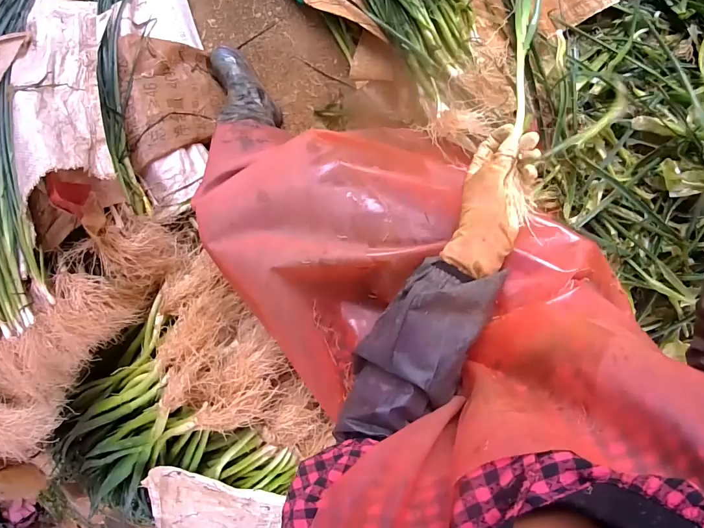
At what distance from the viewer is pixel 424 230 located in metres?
0.411

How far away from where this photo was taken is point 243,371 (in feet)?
1.595

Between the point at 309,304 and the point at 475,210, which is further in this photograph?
the point at 309,304

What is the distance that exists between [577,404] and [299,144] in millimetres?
391

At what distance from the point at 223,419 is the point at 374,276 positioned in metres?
0.267

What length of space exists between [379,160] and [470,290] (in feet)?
0.576

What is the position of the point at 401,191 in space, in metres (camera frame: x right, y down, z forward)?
(0.051, -0.076, 0.412)

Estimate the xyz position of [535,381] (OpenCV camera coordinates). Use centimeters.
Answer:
(15.6, 10.6, 31.2)

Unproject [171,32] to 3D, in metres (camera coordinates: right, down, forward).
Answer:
(-0.446, -0.505, 0.734)

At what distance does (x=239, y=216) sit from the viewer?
425mm

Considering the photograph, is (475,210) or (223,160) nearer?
(475,210)

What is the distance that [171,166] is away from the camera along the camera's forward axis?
0.651 m

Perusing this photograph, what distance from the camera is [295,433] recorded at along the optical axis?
1.686 feet

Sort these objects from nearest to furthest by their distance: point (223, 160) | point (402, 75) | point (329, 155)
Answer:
point (329, 155) < point (223, 160) < point (402, 75)

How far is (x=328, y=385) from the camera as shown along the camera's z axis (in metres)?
0.454

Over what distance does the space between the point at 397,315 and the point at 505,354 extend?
112mm

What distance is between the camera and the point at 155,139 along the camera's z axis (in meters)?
0.639

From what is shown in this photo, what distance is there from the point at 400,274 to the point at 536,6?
415 mm

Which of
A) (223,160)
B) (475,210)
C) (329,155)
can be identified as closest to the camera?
(475,210)

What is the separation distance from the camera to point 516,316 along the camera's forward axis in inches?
14.39

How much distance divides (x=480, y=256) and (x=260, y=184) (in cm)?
24.8

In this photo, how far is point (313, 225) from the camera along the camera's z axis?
411 millimetres
